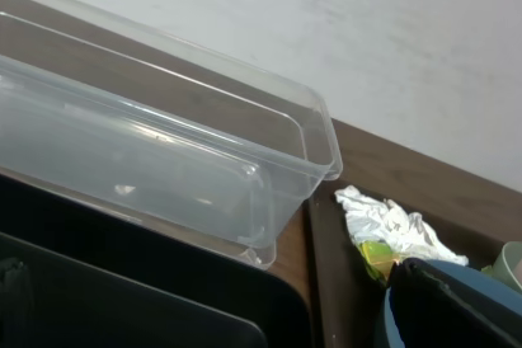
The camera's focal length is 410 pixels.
Query: From the wrist camera view, is the white tissue on the gripper's left side? Answer yes or no.
Result: no
Query: What's the approach-axis offset to the white tissue from the fingertips? (Unit: millimeters)
Result: 250 mm
